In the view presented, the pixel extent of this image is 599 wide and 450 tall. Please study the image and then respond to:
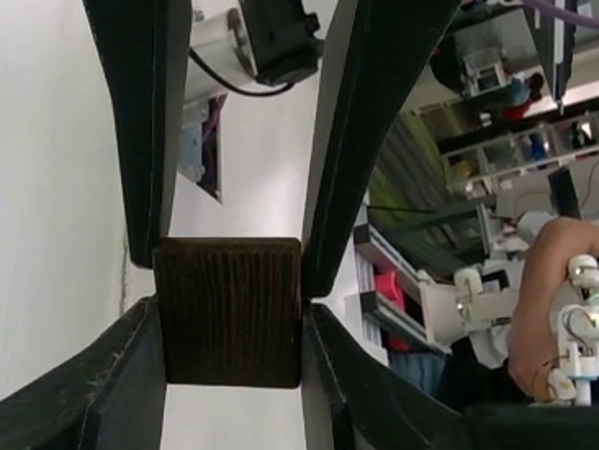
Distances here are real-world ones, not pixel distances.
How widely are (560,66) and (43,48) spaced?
0.626 meters

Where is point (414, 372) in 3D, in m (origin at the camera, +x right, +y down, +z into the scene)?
(0.195, 0.250, 1.097)

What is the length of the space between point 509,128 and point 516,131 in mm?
61

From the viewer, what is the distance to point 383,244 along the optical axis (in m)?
1.017

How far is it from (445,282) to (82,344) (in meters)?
0.924

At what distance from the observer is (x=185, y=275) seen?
129 millimetres

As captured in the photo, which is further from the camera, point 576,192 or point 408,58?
point 576,192

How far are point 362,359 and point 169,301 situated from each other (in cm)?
4.6

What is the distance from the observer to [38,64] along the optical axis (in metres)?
0.427

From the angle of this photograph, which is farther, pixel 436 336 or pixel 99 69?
pixel 436 336

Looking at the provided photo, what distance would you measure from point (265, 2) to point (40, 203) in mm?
234

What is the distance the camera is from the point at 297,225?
0.774 metres

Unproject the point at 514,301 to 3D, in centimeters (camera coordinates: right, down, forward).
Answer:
(37.4, 13.5, 113.8)

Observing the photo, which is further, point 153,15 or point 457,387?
point 457,387

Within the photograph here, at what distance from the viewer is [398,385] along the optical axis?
94 millimetres

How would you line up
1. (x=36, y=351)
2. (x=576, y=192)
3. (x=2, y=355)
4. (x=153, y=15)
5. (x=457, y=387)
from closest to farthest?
(x=153, y=15), (x=2, y=355), (x=36, y=351), (x=457, y=387), (x=576, y=192)

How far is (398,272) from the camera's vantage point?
106.6cm

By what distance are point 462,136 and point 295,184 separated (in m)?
4.923

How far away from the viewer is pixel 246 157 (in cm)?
68.9

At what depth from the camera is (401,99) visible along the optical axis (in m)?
0.112

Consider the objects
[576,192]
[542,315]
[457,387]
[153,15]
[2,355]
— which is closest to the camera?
[153,15]

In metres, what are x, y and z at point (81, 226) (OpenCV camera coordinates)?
(-0.149, 0.001, 0.428)

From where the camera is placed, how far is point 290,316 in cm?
13.2
